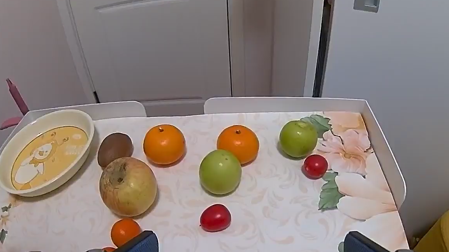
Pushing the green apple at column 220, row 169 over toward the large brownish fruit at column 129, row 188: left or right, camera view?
Left.
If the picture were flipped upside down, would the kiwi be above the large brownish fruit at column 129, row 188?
No.
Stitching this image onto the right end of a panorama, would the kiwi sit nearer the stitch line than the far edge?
Yes.
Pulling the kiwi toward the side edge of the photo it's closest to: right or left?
Left.
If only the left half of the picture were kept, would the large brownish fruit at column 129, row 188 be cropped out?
No.
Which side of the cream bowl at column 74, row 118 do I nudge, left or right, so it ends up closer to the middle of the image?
Left.
